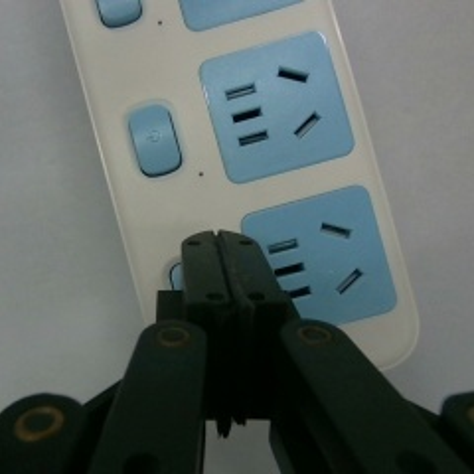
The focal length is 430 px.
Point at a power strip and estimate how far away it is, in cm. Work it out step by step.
Position in the image: (257, 149)
Opposite edges: (118, 211), (370, 145)
Size in the image = sqrt((370 - 118)^2 + (211 - 145)^2) = 260 px
True size ≈ 6.8 cm
Distance from the camera = focal length * true size / size in the image = 430 * 6.8 / 260 = 11.2 cm
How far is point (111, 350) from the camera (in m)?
0.144
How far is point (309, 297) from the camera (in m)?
0.112
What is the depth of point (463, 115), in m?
0.138
